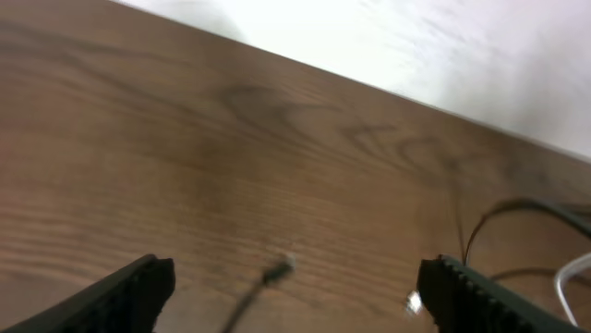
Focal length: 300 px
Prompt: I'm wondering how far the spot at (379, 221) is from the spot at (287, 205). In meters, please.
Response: 0.138 m

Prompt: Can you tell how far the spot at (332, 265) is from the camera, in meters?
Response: 0.385 m

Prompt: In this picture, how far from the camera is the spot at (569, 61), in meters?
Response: 0.420 m

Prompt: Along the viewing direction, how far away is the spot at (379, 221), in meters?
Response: 0.429 m

